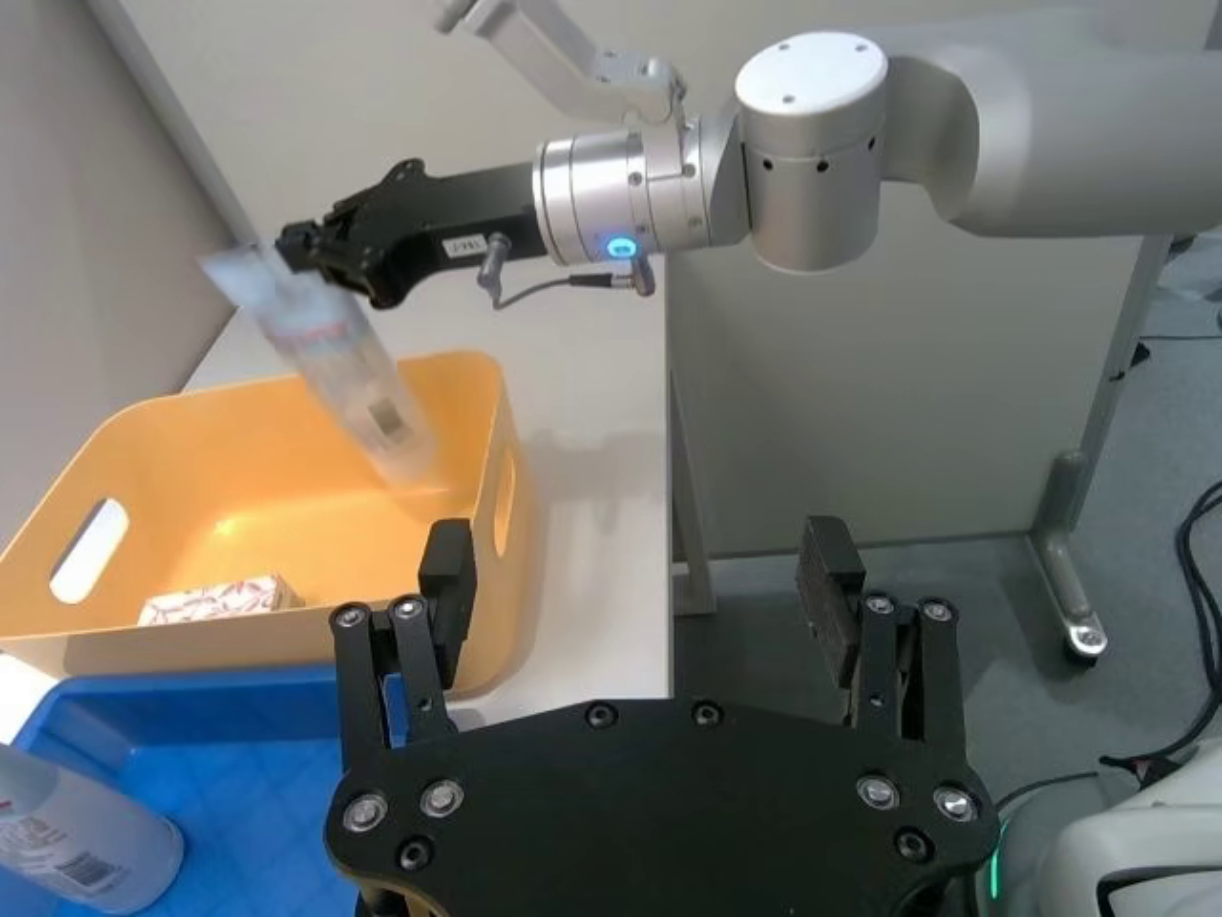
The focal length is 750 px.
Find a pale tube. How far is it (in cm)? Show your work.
Position in the image: (325, 365)
Edges: (248, 249), (431, 457)
Size in the image = √((431 - 248)² + (457 - 249)²) = 277 px
True size ≈ 16.1 cm
Distance = focal length · true size / size in the image = 750 · 16.1 / 277 = 43.6 cm
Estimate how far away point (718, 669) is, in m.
1.290
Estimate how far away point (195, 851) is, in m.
0.399
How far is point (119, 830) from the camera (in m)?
0.351
